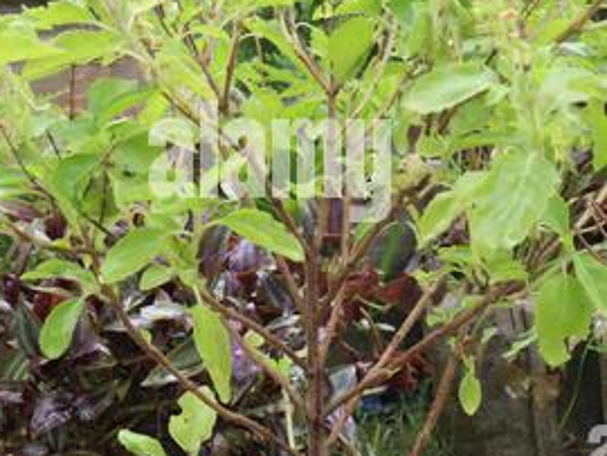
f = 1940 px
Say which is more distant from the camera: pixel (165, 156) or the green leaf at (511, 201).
pixel (165, 156)

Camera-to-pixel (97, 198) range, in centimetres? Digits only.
115.7

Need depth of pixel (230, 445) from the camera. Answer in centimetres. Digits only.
153.2

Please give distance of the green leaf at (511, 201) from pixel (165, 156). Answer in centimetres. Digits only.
23.9

